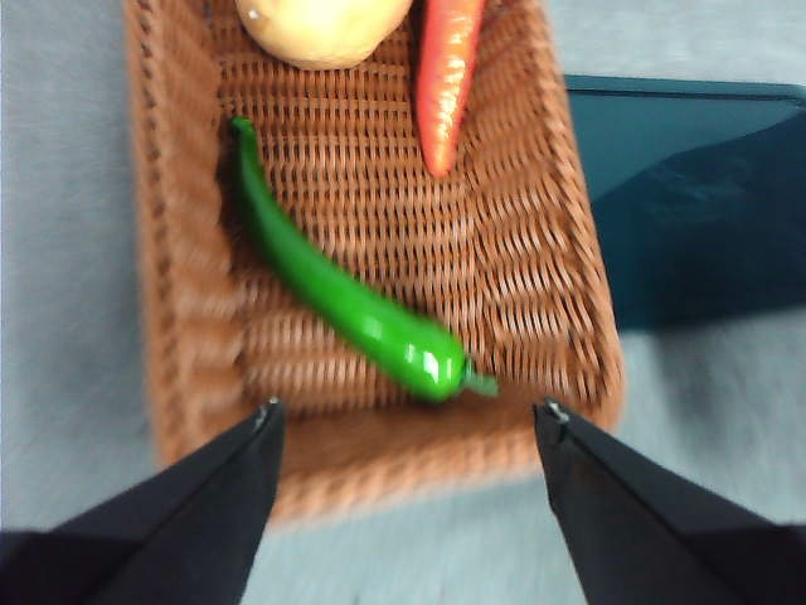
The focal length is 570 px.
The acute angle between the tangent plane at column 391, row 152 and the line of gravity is 89°.
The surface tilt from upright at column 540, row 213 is 26°.
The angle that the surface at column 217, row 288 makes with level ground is 70°.
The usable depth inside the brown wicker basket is 5.5 centimeters.
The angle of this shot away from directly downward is 21°.
